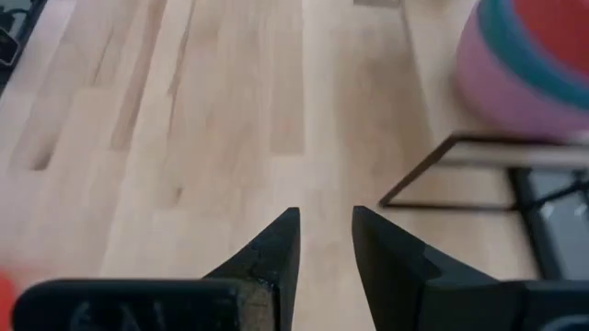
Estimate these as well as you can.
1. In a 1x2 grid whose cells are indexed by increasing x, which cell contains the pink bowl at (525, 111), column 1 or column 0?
Column 1.
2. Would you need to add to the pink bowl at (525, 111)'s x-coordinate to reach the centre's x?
No.
